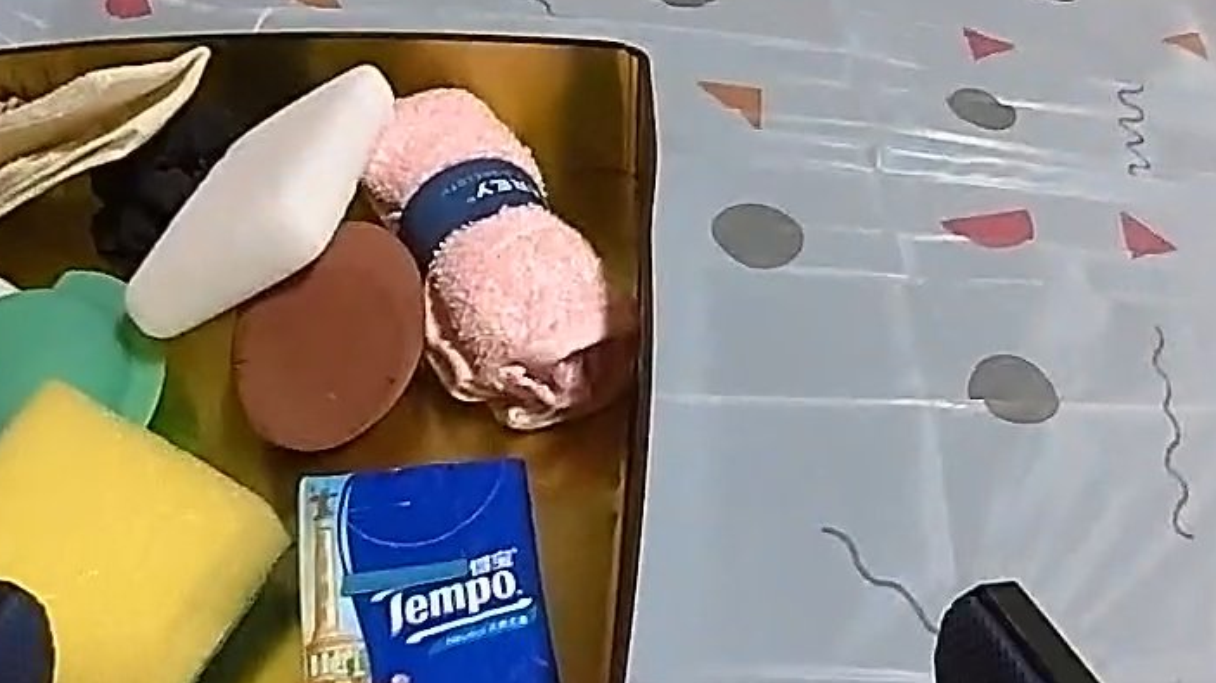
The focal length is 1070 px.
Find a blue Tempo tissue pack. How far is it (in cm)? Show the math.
Pixel: (441, 625)
Edge pixels: (306, 641), (549, 621)
Size in the image = sqrt((549 - 306)^2 + (641 - 621)^2) = 244 px
True size ≈ 5.0 cm
Depth = focal length * true size / size in the image = 1070 * 5.0 / 244 = 21.9 cm
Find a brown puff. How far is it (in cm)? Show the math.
Pixel: (326, 344)
Edge pixels: (247, 419), (420, 275)
Size in the image = sqrt((420 - 247)^2 + (419 - 275)^2) = 225 px
True size ≈ 5.6 cm
Depth = focal length * true size / size in the image = 1070 * 5.6 / 225 = 26.6 cm
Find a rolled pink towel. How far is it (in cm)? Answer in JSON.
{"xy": [500, 261], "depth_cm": 27.7}
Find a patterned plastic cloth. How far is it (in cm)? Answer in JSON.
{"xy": [1102, 196], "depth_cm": 36.0}
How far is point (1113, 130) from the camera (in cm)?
39.0
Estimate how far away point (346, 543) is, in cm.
22.7
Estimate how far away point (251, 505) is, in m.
0.221
